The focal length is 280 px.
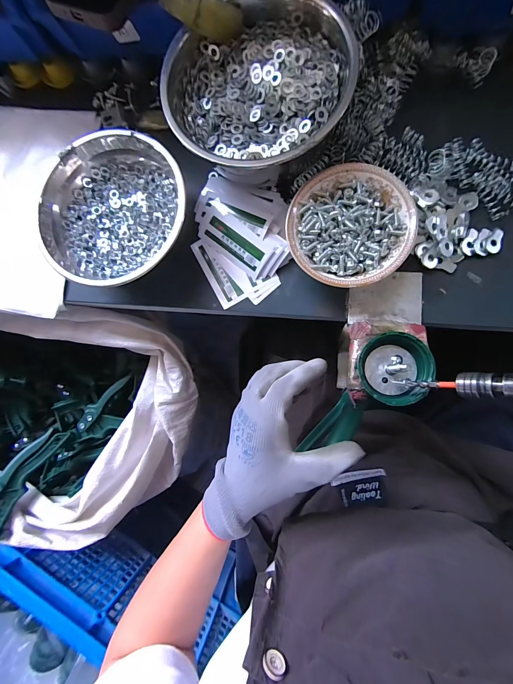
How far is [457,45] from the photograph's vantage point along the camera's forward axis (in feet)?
1.01

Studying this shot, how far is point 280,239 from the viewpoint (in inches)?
12.61

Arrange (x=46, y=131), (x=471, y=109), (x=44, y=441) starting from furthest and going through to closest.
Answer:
(x=44, y=441) > (x=46, y=131) > (x=471, y=109)

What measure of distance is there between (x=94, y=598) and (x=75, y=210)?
0.60m

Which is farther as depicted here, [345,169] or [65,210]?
[65,210]

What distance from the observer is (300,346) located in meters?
0.40

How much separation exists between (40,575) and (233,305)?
54.6cm

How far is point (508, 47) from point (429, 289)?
0.27 m

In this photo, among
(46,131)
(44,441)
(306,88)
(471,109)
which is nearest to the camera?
(306,88)

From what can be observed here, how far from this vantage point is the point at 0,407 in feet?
1.88

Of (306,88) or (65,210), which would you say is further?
(65,210)

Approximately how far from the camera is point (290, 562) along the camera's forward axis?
227mm

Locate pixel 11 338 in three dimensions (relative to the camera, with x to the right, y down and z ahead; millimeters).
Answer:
(-418, -4, 512)

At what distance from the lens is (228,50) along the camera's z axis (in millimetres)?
310

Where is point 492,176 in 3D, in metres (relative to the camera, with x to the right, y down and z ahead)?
(0.248, -0.172, 0.292)

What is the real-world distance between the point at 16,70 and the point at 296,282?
0.47 meters

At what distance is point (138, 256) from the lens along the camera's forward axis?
1.101 ft

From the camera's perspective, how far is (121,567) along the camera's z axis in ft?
1.76

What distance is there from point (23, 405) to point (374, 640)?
24.52 inches

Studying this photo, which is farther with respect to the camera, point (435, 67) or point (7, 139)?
point (7, 139)

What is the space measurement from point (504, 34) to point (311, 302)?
1.093 ft

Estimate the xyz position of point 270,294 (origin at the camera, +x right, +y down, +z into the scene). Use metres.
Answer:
(0.018, -0.054, 0.331)

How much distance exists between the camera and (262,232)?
0.32m
